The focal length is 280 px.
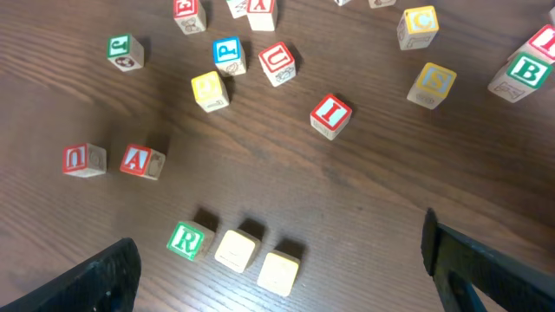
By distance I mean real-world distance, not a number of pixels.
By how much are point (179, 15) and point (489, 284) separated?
37.1 centimetres

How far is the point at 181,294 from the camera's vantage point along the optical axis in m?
0.287

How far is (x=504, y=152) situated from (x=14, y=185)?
1.823ft

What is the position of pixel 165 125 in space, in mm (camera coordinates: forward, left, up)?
(335, 131, 35)

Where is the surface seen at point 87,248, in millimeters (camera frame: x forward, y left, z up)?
(313, 211, -105)

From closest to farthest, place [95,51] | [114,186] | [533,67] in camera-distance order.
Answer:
[533,67]
[114,186]
[95,51]

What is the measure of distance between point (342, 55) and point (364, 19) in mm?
55

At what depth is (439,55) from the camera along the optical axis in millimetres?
308

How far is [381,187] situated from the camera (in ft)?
0.930

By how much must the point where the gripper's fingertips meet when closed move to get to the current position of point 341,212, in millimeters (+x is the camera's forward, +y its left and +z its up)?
(189, -67, -24)

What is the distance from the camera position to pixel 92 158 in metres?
0.314

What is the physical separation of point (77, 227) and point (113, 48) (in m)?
0.215

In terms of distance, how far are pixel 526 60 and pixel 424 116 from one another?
0.099 m

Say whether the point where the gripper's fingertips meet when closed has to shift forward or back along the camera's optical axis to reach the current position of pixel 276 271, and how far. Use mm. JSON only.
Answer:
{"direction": "forward", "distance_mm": 155}

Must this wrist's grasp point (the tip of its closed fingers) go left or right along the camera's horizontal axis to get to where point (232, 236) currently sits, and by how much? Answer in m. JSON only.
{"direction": "left", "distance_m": 0.039}

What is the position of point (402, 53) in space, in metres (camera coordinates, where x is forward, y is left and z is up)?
(0.314, -0.144, 0.114)

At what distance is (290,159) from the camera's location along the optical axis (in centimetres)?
30.3

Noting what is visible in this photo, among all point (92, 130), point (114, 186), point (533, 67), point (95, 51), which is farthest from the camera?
point (95, 51)

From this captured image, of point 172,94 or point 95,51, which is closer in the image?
point 172,94

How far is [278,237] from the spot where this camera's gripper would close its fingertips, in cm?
19.8

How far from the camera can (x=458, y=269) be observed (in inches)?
3.05

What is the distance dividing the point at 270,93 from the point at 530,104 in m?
0.268

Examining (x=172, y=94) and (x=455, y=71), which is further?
(x=172, y=94)

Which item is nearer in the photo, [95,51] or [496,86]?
[496,86]

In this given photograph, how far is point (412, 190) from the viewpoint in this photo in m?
0.279

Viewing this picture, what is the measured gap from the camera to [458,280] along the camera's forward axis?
81mm

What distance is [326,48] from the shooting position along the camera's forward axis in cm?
32.9
